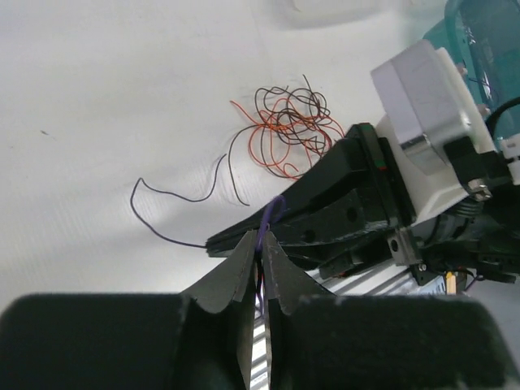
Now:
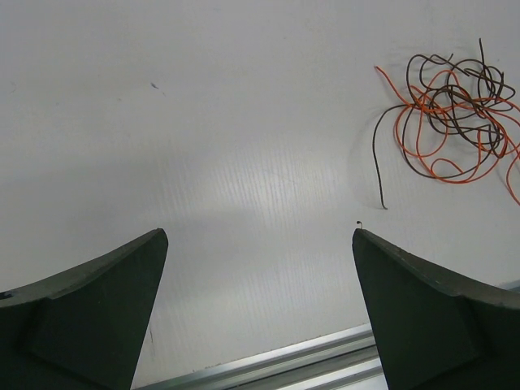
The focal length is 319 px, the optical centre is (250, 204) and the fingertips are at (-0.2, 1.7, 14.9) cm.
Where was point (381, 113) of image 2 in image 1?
[239, 133]
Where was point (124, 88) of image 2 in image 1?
[14, 137]
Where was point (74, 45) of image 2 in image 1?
out of view
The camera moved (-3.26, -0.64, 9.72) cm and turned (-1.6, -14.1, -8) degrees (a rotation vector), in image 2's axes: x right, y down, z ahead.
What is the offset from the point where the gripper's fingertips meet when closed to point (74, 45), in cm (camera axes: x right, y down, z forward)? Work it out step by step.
Match in image 1: out of view, so can't triangulate
Depth: about 28.2 cm
Right of the camera = (x - centre x) * depth / focal length = (74 - 250) * 28.2 / 319 = -15.6 cm
Down from the camera = (y - centre y) * depth / focal length = (45 - 204) * 28.2 / 319 = -14.1 cm
From the fingertips = (right, down, depth) - fingertips = (-15.6, -14.1, 28.2) - (-0.2, 1.7, 14.9) = (-15.4, -15.8, 13.3) cm
Between the fingers? no
